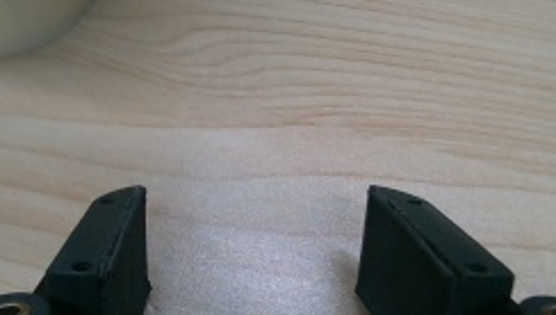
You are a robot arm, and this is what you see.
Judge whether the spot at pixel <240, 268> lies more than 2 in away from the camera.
yes

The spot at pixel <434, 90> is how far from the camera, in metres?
0.147

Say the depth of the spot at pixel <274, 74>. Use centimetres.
14.6

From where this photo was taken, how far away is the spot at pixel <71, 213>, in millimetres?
114

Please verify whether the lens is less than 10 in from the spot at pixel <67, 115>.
yes

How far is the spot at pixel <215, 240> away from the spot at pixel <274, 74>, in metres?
0.055

